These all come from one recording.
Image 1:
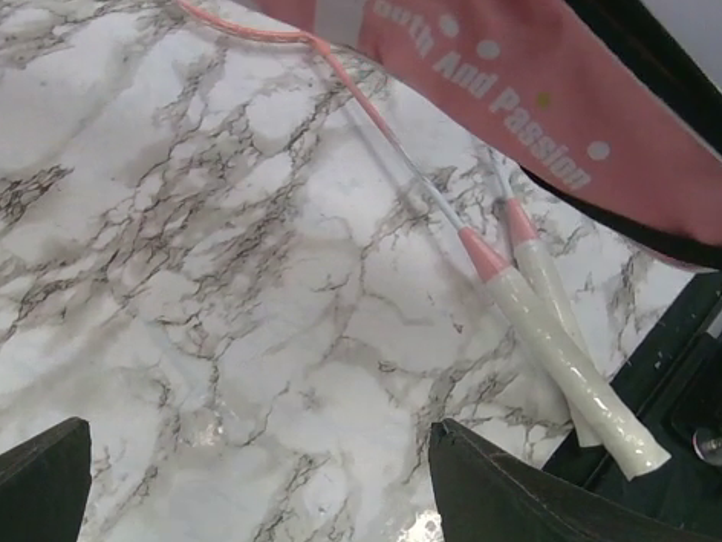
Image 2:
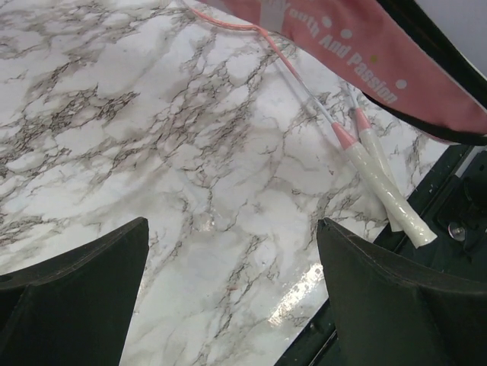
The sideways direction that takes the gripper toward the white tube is right.
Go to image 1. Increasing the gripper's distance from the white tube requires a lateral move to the left.
